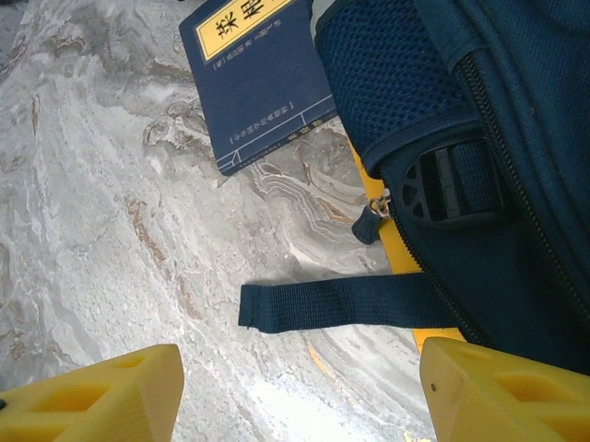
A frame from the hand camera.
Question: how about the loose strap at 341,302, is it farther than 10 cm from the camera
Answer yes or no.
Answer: Yes.

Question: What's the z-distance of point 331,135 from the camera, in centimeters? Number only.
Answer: 21.6

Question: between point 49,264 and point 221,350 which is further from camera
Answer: point 49,264

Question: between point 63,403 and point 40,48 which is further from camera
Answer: point 40,48

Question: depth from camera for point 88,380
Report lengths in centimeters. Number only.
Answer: 7.2

